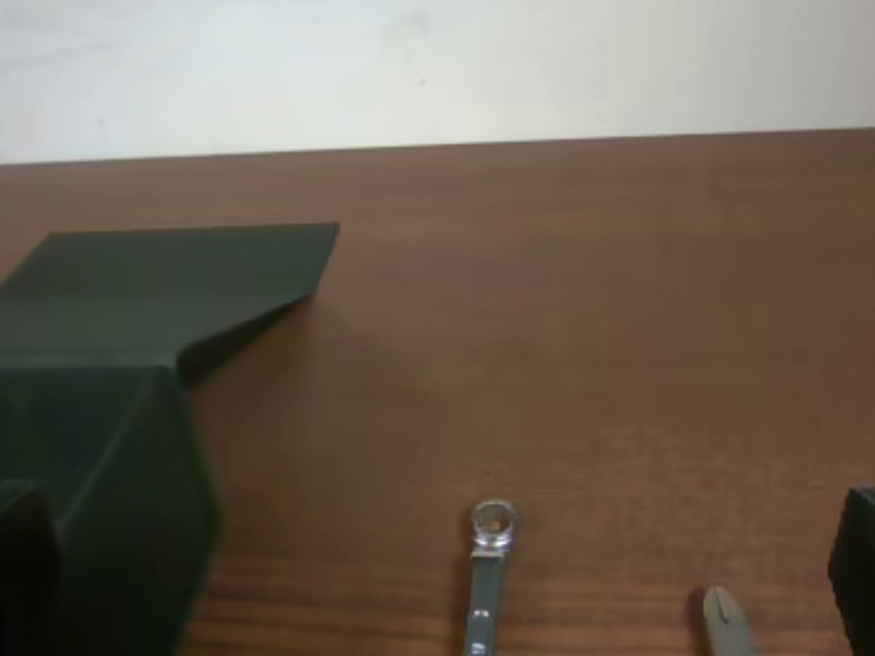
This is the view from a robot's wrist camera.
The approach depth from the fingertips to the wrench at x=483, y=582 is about 5.8 inches.
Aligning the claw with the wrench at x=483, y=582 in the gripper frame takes 0.6 inches to the right and 6.9 inches down.
